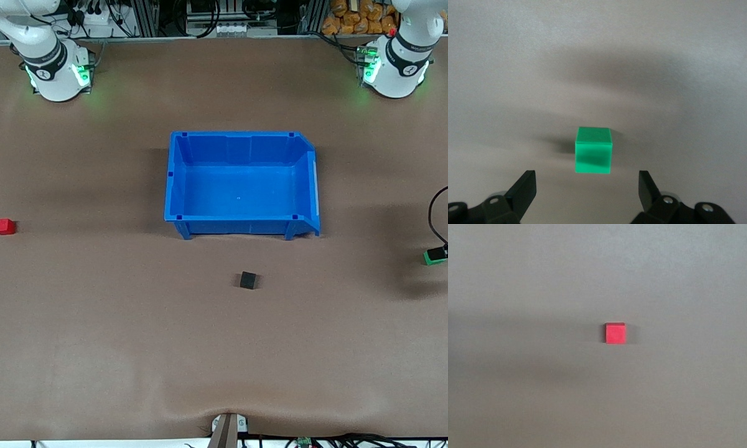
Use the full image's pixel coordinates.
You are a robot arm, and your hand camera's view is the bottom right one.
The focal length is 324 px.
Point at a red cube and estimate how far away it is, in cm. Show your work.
Pixel: (614, 332)
Edge pixels: (604, 333), (625, 333)
Span in the image = 625 - 604 = 21 px
True span ≈ 3.8 cm
Depth = focal length * true span / span in the image = 324 * 3.8 / 21 = 58.6 cm
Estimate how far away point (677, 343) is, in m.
0.627
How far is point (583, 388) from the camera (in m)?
0.663
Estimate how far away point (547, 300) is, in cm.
63.1
